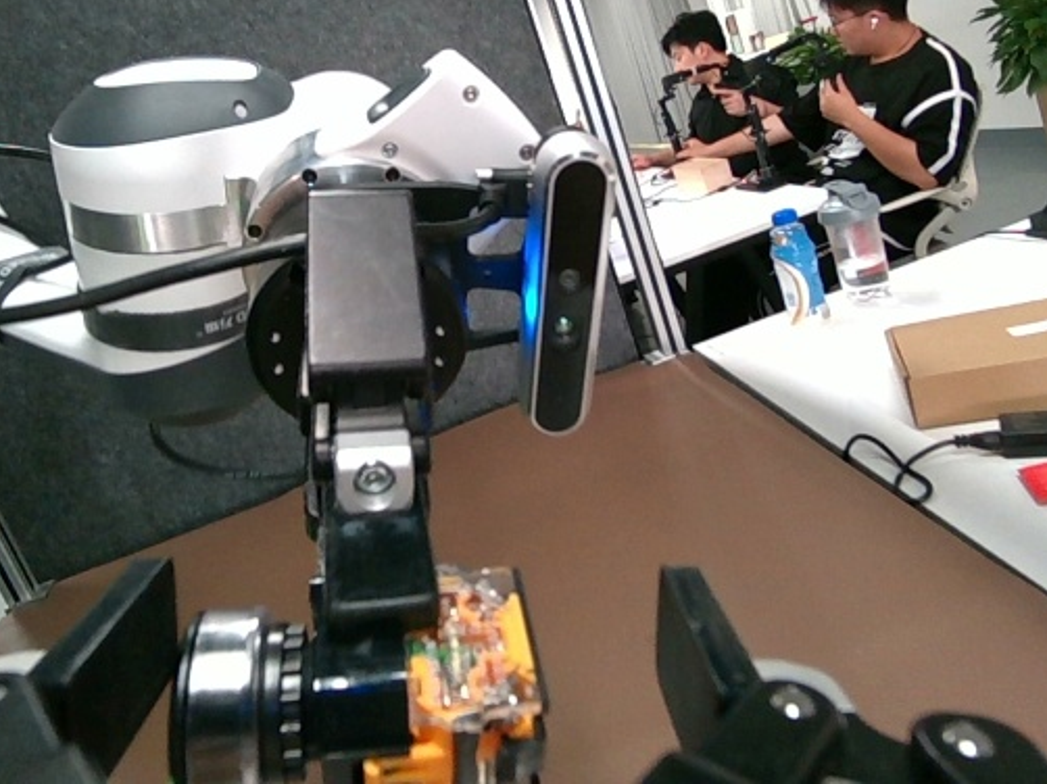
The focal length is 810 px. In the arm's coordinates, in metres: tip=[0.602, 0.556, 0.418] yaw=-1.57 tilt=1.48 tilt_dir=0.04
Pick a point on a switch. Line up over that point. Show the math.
Switch: pixel (470, 672)
Spot straight below the gripper: (431, 591)
Error right in the image ≈ 0.003 m
Error up in the image ≈ -0.009 m
Image right, in the arm's axes = (cos(yaw), sin(yaw)) = (cos(-1.57), sin(-1.57)) = (0.001, -1.000)
Image up, in the arm's axes = (-sin(yaw), cos(yaw)) = (1.000, 0.001)
Move = error right × image right + error up × image up = 0.003 × (0.001, -1.000) + (-0.009) × (1.000, 0.001) = (-0.009, -0.003) m
Goal = tip + move = (0.602, 0.556) + (-0.009, -0.003) = (0.593, 0.553) m
Length of the move = √((-0.009)² + (-0.003)²) = 0.009 m
Lined up already (within 0.02 m)? 0.009 < 0.02, so yes
